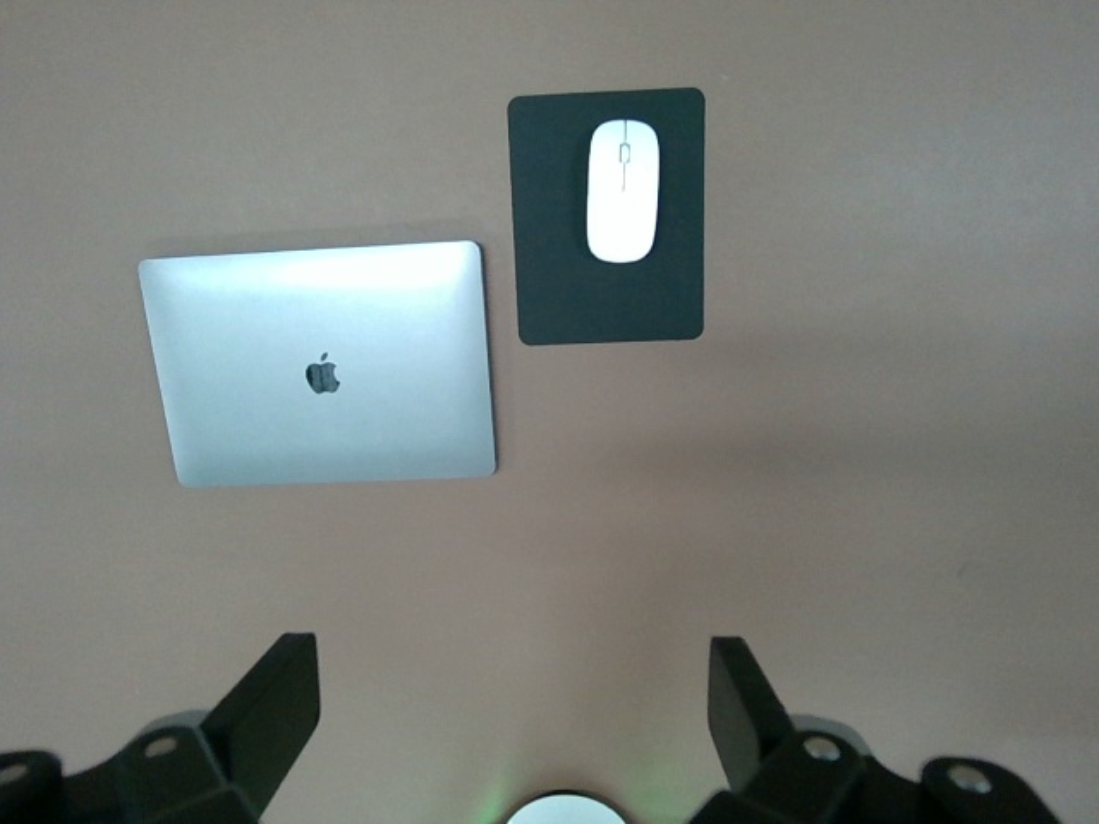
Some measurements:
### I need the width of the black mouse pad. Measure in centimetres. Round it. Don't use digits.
Sixteen centimetres

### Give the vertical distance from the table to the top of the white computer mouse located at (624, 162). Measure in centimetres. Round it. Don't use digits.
Two centimetres

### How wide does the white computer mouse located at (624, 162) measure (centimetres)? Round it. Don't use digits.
Six centimetres

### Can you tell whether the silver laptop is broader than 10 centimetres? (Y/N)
Y

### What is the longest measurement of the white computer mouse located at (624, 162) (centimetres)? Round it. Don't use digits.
Eleven centimetres

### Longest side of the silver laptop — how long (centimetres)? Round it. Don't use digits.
Thirty centimetres

